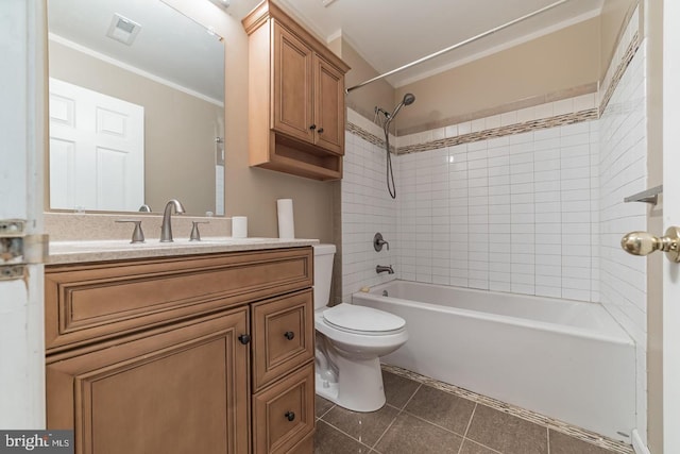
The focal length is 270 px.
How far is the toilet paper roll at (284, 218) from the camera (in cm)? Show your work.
Edges: (284, 198), (286, 239)
Actual size ≈ 25.3 cm
Apparent size = sqrt((286 - 284)^2 + (239 - 198)^2) = 41 px
Distance = focal length * actual size / apparent size = 270 * 25.3 / 41 = 166.6 cm
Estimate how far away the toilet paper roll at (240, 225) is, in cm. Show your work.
Edges: (239, 215), (239, 238)
Actual size ≈ 11.9 cm
Apparent size = 238 - 215 = 23 px
Distance = focal length * actual size / apparent size = 270 * 11.9 / 23 = 139.7 cm
